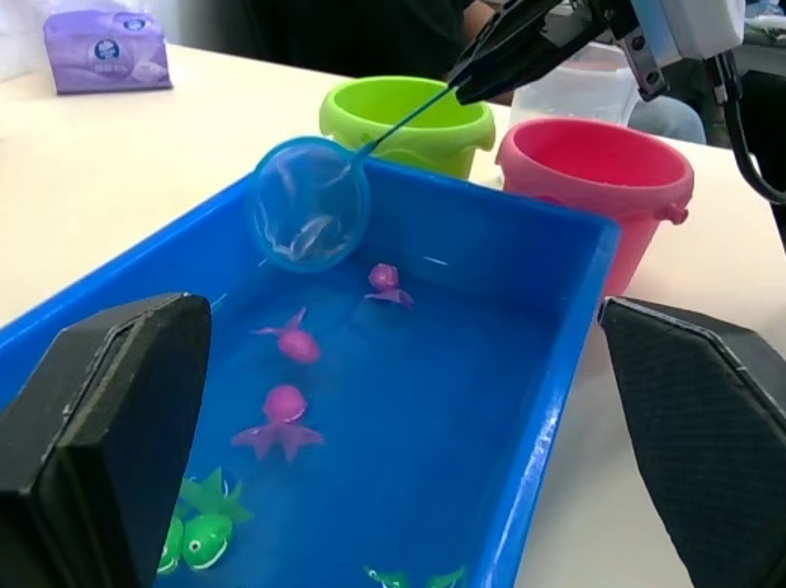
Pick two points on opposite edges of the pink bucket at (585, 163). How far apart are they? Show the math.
Physical size ≈ 9.1 cm
Edges: (542, 117), (653, 236)
Size in the image = √((653 - 542)² + (236 - 117)²) = 163 px
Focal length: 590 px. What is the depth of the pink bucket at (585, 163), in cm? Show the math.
Depth = focal length × physical size / size in the image = 590 × 9.1 / 163 = 32.9 cm
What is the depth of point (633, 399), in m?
0.089
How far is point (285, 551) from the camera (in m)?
0.212
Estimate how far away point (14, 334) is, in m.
0.217
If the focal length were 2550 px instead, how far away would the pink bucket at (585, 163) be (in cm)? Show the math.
Depth = focal length × physical size / size in the image = 2550 × 9.1 / 163 = 142.4 cm
